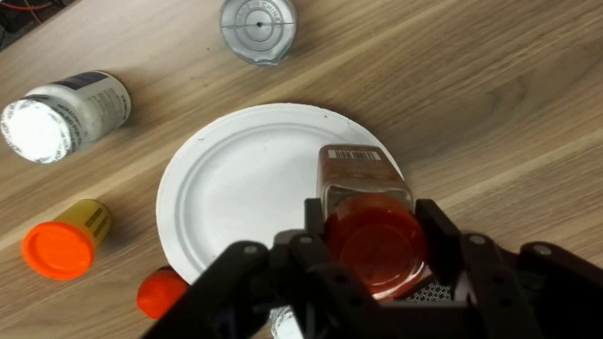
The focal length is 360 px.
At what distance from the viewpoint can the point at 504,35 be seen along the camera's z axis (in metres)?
0.276

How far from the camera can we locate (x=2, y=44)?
1.271 m

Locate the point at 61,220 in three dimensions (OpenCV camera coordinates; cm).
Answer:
(-18.6, 4.0, 28.5)

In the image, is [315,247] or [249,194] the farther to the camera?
[249,194]

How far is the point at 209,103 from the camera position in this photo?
0.294 m

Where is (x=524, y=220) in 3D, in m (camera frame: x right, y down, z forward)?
(0.211, 0.049, 0.345)

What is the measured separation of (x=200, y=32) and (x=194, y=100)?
0.170 ft

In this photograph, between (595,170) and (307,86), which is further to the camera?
(595,170)

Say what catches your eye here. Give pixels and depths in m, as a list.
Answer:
- white plate [242, 189]: 0.322 m
- red-capped bottle [368, 202]: 0.149 m

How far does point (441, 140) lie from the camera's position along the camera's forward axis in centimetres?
31.0

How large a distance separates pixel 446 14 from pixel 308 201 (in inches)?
7.81

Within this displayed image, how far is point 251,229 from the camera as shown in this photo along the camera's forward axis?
0.339m

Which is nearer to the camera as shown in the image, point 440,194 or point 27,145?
point 27,145

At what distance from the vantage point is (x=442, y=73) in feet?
0.940

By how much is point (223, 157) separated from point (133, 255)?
14.2 cm

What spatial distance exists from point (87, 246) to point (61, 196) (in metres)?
0.072

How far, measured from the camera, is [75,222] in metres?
0.290

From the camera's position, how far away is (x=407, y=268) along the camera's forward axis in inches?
5.76
